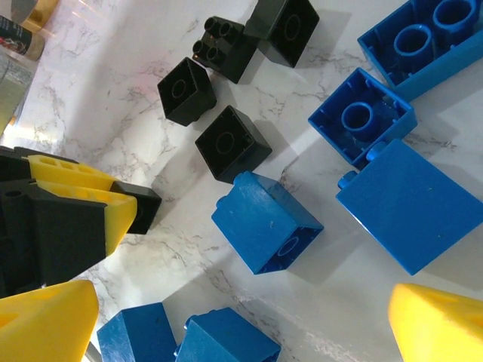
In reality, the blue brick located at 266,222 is 4.8cm wide.
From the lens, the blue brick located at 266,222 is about 13.3cm away.
